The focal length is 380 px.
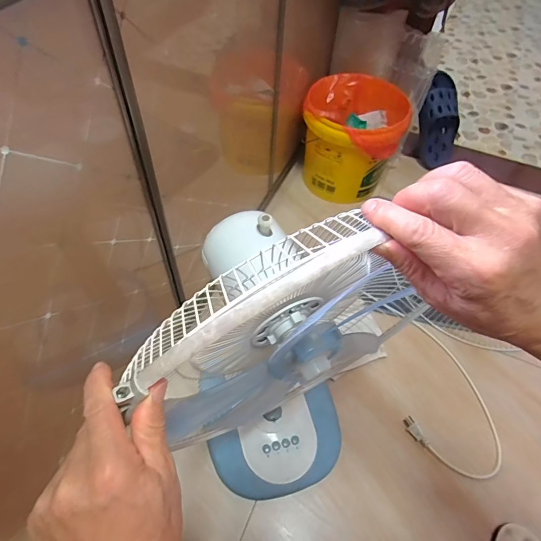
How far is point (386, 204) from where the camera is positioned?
0.249 meters

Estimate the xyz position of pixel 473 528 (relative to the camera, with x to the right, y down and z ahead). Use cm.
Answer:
(35.4, 45.1, 67.5)

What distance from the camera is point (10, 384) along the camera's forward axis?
2.173ft

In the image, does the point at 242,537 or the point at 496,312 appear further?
the point at 242,537

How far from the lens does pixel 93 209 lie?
0.715 meters

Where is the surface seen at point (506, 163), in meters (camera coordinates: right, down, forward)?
(0.767, -0.348, 1.274)

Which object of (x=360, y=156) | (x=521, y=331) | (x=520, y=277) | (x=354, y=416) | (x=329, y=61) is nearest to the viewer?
(x=520, y=277)

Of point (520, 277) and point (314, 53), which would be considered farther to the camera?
point (314, 53)

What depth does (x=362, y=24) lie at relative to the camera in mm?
1012

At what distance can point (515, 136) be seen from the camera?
139.2cm

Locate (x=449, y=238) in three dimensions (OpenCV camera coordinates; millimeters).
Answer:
(101, -18, 220)

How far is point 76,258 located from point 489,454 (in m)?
0.881

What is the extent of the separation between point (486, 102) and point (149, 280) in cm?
144.1

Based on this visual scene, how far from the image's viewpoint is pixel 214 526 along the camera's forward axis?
0.654 m

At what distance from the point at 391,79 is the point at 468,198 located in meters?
1.002

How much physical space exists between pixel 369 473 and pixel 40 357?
0.656 meters

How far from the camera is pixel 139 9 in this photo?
64.13 inches

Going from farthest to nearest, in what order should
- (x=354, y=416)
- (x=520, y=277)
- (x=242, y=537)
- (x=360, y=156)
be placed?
(x=360, y=156) → (x=354, y=416) → (x=242, y=537) → (x=520, y=277)

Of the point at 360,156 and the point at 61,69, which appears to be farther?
the point at 360,156

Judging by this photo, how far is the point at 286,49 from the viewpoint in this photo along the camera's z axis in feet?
3.223

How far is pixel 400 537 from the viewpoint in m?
0.658

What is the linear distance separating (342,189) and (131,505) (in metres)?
0.971

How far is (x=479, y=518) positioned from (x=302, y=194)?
87.1cm
